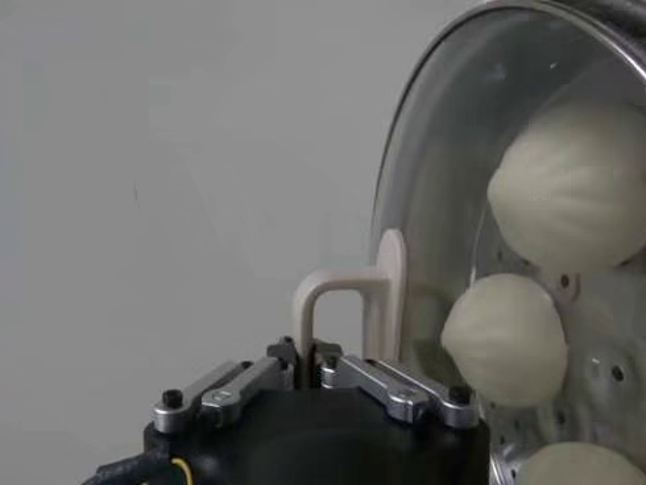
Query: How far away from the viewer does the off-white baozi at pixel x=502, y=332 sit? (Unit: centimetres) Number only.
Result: 23.5
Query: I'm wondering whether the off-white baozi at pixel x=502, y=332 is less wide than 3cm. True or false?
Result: false
